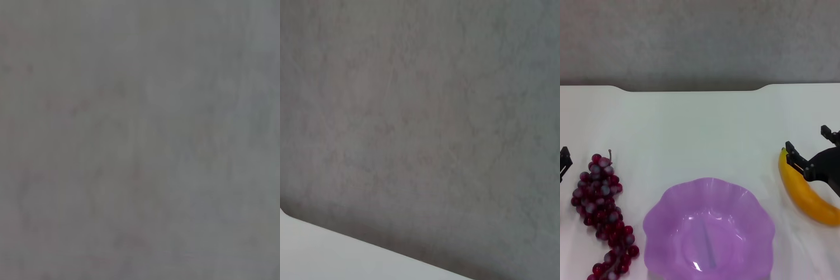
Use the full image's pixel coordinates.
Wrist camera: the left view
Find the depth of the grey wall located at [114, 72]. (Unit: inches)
18.0 inches.

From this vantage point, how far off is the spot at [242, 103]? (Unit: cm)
The depth is 46.8 centimeters.

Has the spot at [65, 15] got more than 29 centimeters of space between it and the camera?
yes

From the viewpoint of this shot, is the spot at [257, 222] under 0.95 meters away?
yes

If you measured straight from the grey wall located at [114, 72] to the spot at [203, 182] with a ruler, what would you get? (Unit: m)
The distance is about 0.087 meters.

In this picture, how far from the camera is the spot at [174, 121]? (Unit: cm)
I'd say 46.5 centimeters.

